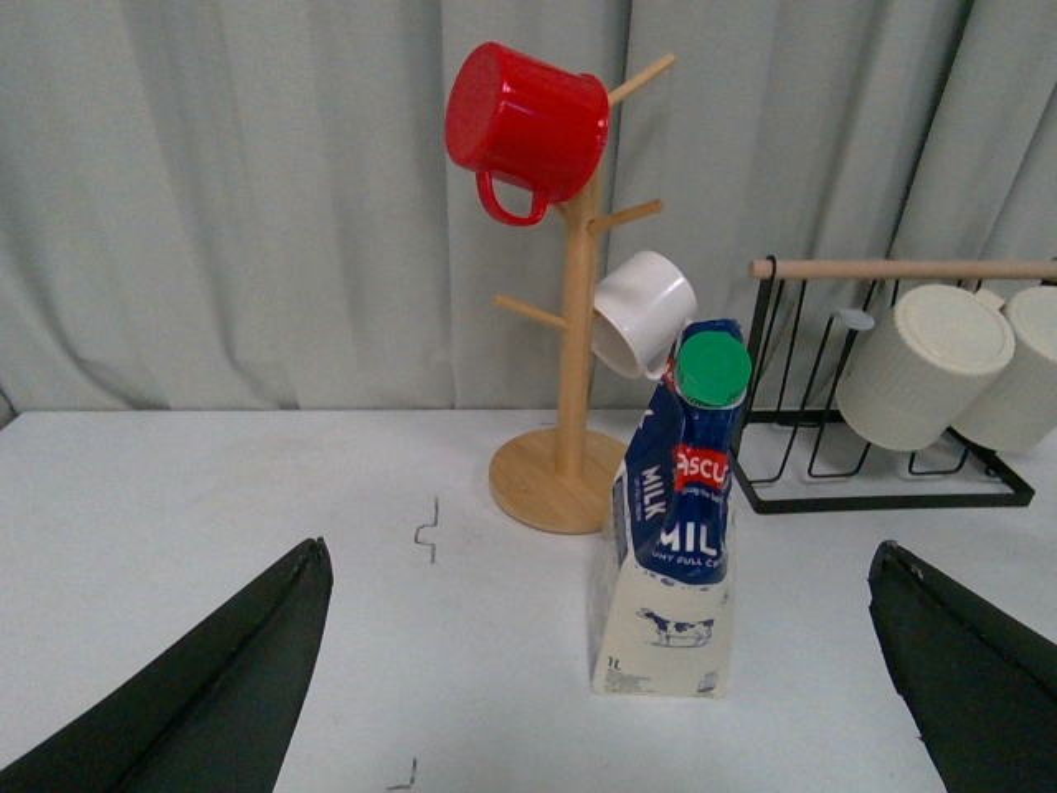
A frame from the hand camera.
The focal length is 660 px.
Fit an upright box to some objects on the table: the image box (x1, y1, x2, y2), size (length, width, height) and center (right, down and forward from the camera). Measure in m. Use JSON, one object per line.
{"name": "milk carton", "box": [588, 321, 751, 697], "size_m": [0.094, 0.054, 0.210], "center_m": [0.059, 0.068, 0.325]}

